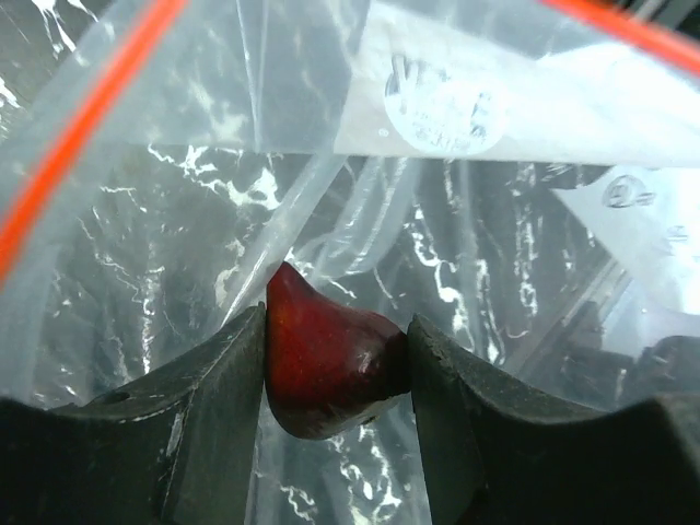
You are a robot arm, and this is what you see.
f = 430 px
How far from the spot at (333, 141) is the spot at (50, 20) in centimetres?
13.8
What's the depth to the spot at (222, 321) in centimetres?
21.0
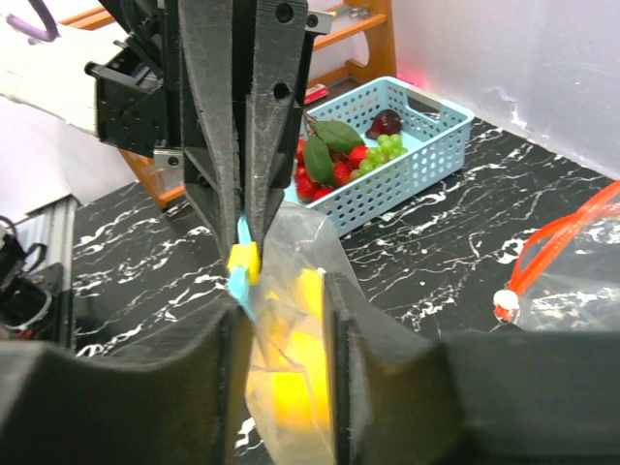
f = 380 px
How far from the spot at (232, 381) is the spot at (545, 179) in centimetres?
53.6
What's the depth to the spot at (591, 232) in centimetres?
29.3
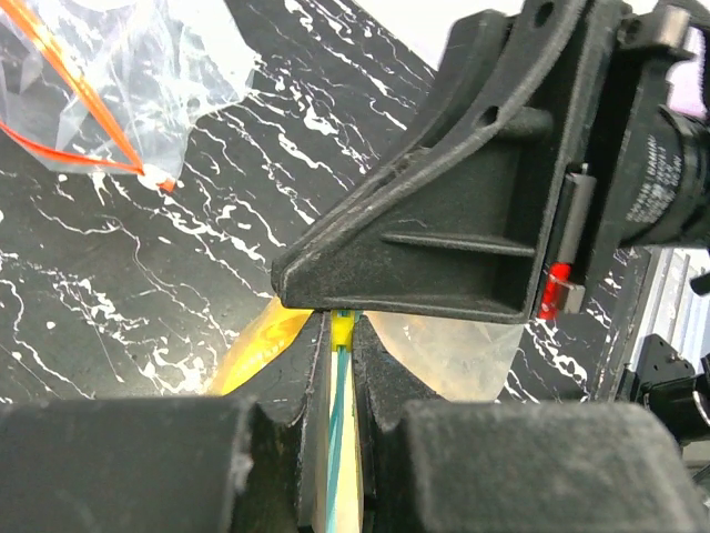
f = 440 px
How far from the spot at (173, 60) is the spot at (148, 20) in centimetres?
6.1
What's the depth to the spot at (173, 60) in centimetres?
42.1
